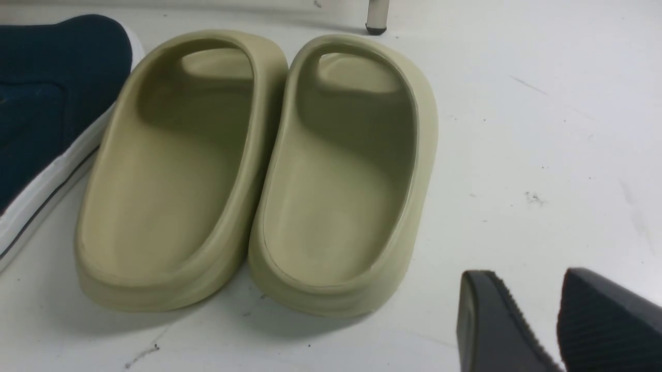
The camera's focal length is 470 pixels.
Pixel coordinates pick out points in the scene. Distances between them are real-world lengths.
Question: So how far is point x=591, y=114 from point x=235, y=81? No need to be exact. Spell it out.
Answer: twenty-eight centimetres

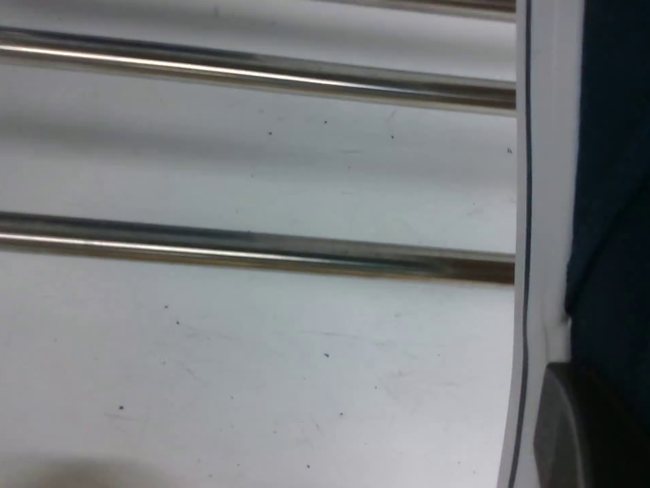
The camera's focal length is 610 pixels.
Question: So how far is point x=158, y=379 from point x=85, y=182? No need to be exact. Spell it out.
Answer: nine centimetres

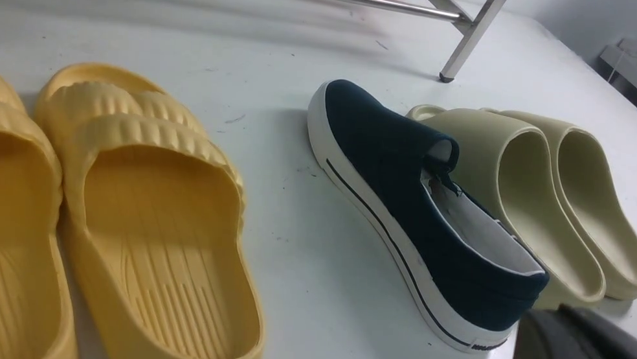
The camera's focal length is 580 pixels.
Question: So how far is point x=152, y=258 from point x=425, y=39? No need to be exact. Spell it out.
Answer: sixty centimetres

